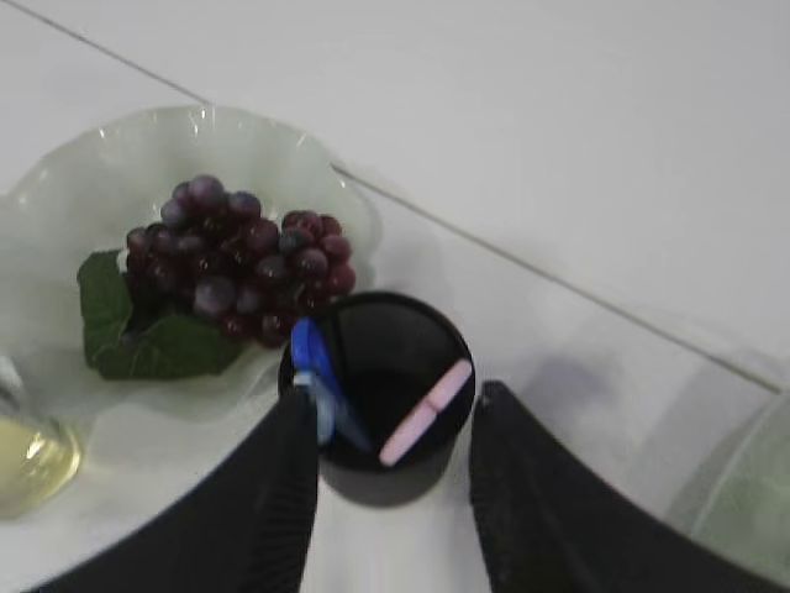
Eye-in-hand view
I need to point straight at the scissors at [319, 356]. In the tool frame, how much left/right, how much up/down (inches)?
1.1 inches to the left / 2.5 inches down
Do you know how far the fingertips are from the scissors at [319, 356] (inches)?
5.3 inches
